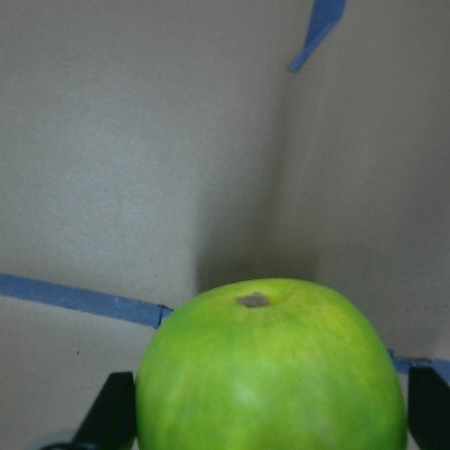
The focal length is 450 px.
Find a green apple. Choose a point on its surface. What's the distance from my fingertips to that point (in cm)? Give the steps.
Where the fingertips would meet: at (268, 379), depth ≈ 16.0 cm
Green apple: at (270, 363), depth ≈ 12.0 cm
Ahead = object depth − fingertip depth = 12.0 − 16.0 = -4.0 cm
Right of the fingertips ≈ -0.2 cm
Down from the fingertips ≈ -1.9 cm
Straight-line distance = √(ahead² + right² + down²) = √((-4.0)² + (-0.2)² + (-1.9)²) = 4.4 cm
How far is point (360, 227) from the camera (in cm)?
16.1
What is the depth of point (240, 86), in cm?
15.1
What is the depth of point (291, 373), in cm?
11.9
